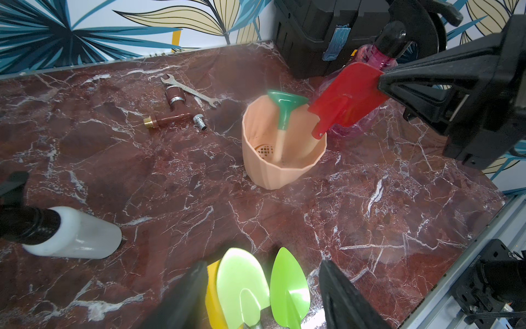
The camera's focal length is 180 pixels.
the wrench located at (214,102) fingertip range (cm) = 40.6
